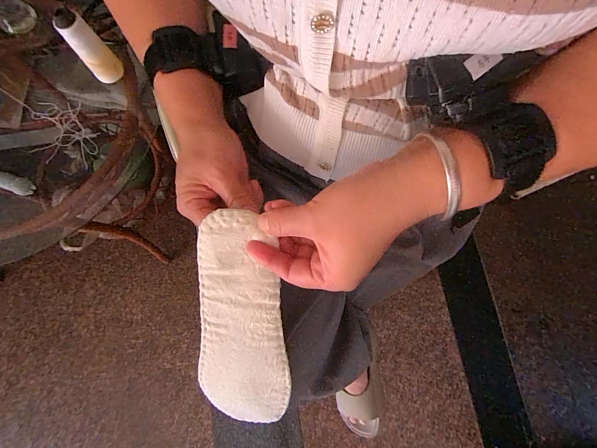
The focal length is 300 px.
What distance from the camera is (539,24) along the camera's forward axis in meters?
0.13

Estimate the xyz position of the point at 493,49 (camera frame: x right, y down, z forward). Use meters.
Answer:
(0.098, -0.088, 0.150)

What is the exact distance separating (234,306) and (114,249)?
2.847 ft

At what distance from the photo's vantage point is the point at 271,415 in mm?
292

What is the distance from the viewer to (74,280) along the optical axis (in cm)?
93.1

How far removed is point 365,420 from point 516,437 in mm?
507

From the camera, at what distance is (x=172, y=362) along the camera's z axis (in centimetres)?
87.1

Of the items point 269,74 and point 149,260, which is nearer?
point 269,74

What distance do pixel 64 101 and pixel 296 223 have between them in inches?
34.49

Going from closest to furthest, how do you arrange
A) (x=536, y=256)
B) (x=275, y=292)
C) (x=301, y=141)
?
1. (x=275, y=292)
2. (x=301, y=141)
3. (x=536, y=256)

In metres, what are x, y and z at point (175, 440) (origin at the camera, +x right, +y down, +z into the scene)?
(-0.338, 0.597, 0.824)

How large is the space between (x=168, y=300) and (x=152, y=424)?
0.34 metres

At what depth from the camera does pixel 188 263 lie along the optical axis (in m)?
0.93

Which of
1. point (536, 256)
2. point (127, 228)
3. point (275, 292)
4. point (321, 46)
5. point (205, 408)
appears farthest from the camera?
point (536, 256)

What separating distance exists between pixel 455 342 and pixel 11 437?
1.27 metres

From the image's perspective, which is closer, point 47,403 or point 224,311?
point 224,311

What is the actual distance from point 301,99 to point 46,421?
113.0 centimetres

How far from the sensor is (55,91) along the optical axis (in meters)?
0.73

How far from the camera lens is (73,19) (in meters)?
0.39

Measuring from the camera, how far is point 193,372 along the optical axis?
85.8 cm

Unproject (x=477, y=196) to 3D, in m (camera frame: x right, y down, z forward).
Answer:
(0.103, -0.016, 0.173)

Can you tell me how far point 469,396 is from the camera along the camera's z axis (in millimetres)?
834

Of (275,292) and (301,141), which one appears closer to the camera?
(275,292)
